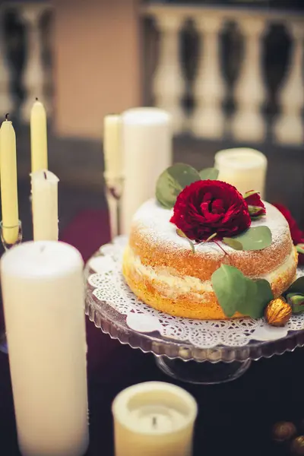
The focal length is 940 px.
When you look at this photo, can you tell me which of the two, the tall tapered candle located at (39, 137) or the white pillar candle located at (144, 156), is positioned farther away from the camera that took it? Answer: The white pillar candle
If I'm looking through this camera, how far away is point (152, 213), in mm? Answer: 1240 millimetres
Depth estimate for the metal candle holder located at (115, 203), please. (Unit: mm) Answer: 1441 millimetres
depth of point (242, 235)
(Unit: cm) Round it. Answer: 116 centimetres
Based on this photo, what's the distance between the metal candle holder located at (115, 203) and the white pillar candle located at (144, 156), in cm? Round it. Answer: 9 centimetres
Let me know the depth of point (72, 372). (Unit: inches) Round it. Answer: 39 inches
